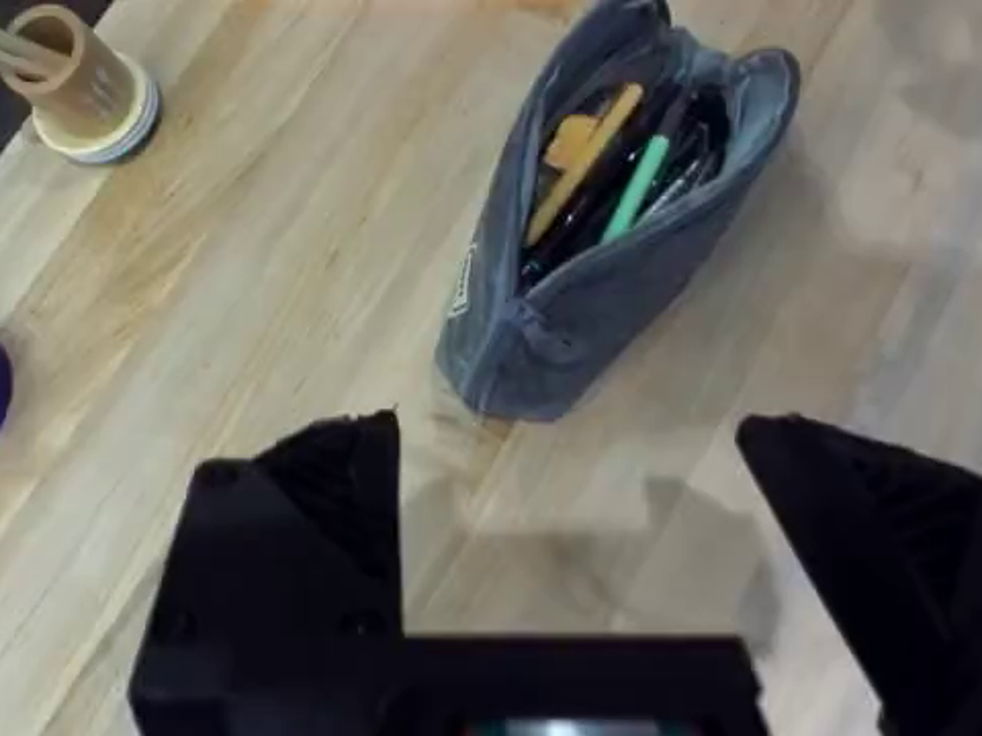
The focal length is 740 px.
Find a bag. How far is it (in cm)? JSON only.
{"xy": [573, 307], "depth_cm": 35.0}
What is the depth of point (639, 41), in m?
0.389
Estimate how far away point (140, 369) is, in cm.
45.8
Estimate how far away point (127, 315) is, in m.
0.470
